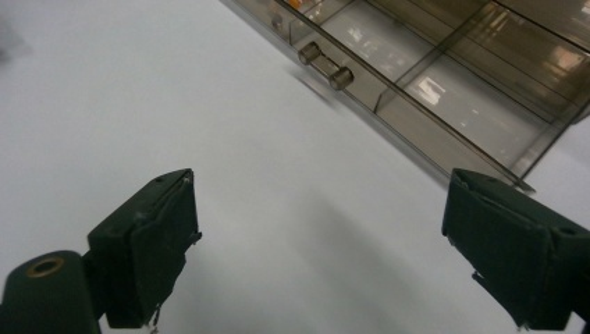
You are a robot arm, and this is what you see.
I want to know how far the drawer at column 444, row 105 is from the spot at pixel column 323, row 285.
12.5 cm
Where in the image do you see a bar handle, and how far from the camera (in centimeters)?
column 324, row 63, 17.3 cm
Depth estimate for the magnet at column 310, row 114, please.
I'd need a view that shows the magnet, and this one doesn't.
